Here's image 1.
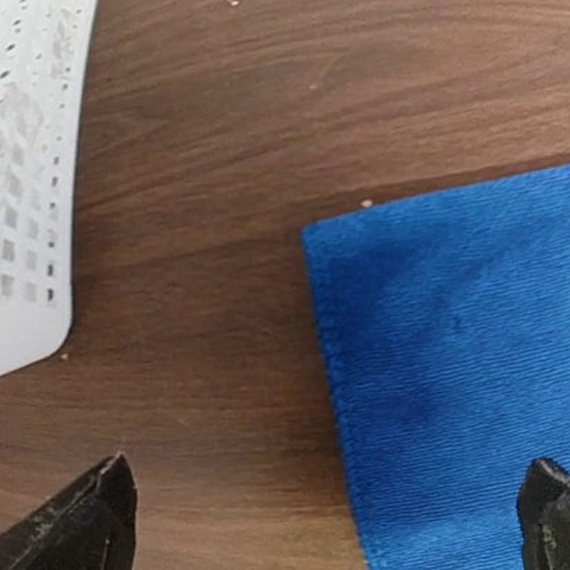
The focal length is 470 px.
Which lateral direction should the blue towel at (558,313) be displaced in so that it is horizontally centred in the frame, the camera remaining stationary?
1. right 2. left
2
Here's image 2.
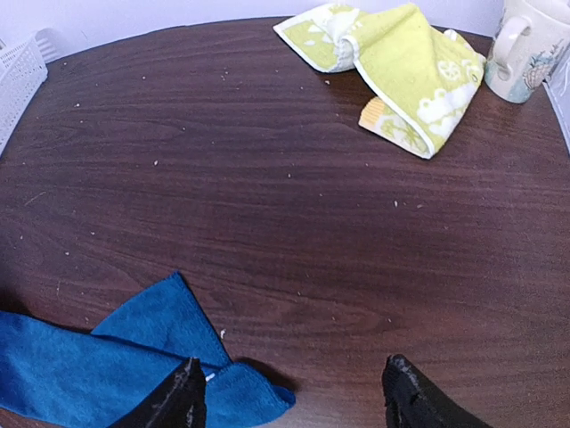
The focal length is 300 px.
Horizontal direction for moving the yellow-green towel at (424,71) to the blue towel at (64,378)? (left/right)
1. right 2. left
2
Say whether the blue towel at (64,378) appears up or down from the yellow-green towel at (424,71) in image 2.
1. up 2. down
2
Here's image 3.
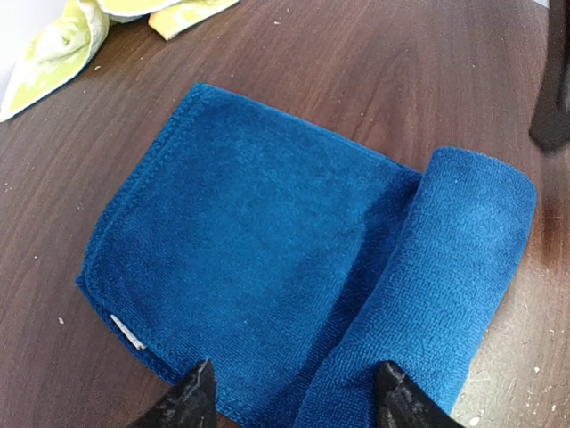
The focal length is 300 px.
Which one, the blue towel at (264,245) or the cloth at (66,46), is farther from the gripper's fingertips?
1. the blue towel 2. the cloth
2
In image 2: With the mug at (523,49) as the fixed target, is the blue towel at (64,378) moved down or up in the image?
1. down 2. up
2
